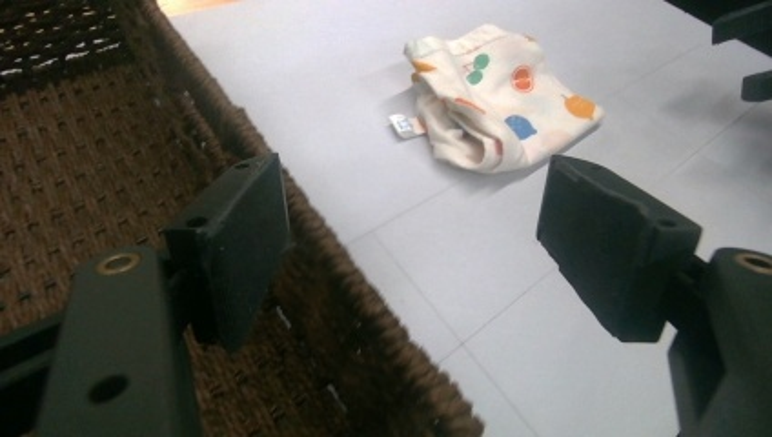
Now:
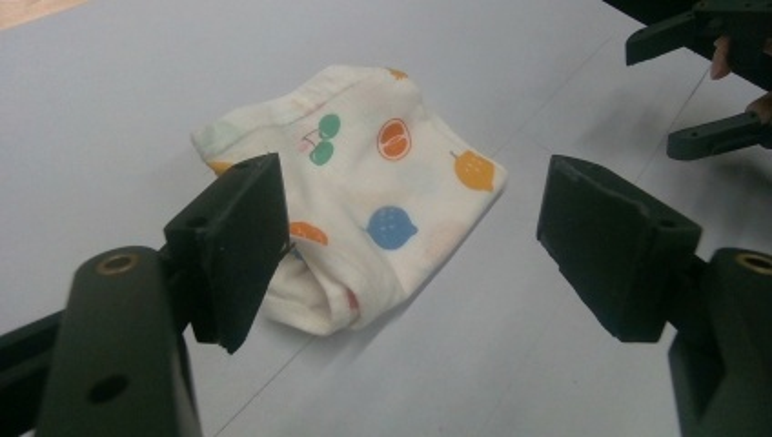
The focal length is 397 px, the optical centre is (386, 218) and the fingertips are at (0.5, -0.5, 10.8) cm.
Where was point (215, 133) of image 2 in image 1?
[418, 46]
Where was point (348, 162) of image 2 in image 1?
[491, 86]
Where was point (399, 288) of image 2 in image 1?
[526, 156]
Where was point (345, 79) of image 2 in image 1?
[495, 33]
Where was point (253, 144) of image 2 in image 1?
[439, 58]
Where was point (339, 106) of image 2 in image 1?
[489, 50]
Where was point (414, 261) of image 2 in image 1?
[535, 147]
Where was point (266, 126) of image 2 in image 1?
[446, 50]
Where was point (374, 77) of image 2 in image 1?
[514, 35]
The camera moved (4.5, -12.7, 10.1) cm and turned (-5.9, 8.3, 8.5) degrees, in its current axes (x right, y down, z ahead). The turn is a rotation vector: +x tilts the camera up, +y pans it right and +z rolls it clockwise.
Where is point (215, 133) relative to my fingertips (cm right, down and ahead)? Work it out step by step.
Same point in image 1: (418, 46)
Lens distortion: small
With the camera's turn undone = (418, 46) rotated by (5.9, -8.3, -8.5) degrees = (330, -4)
Parallax in y = -4 - 133 = -137 px
Pixels from centre = -4 - 218 = -222 px
Depth = (focal length × move down - pixels from centre × move ahead) / parallax = (397 × (-12.7) - (-222) × 10.1) / (-137) = (-5041.9 - (-2242.2)) / (-137) = -2799.7 / (-137) = 20.4 cm
Right of the camera = (x - centre x) × depth / focal length = (215 - 386) × 20.4 / 397 = -8.8 cm
Down from the camera = (y - centre y) × depth / focal length = (133 - 218) × 20.4 / 397 = -4.4 cm
Offset = (right, down, depth) - fingertips = (-8.8, -4.4, 20.4) - (0.5, -0.5, 10.8) = (-9.3, -3.9, 9.6) cm
Between the fingers? no
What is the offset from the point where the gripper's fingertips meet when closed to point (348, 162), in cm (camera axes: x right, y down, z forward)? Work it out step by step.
Same point in image 1: (491, 86)
Lens distortion: small
With the camera's turn undone = (491, 86) rotated by (5.9, -8.3, -8.5) degrees = (411, 32)
Parallax in y = 32 - 162 = -130 px
Pixels from centre = 32 - 218 = -186 px
Depth = (focal length × move down - pixels from centre × move ahead) / parallax = (397 × (-12.7) - (-186) × 10.1) / (-130) = (-5041.9 - (-1878.6)) / (-130) = -3163.3 / (-130) = 24.3 cm
Right of the camera = (x - centre x) × depth / focal length = (348 - 386) × 24.3 / 397 = -2.3 cm
Down from the camera = (y - centre y) × depth / focal length = (162 - 218) × 24.3 / 397 = -3.4 cm
Offset = (right, down, depth) - fingertips = (-2.3, -3.4, 24.3) - (0.5, -0.5, 10.8) = (-2.8, -2.9, 13.5) cm
Between the fingers? no
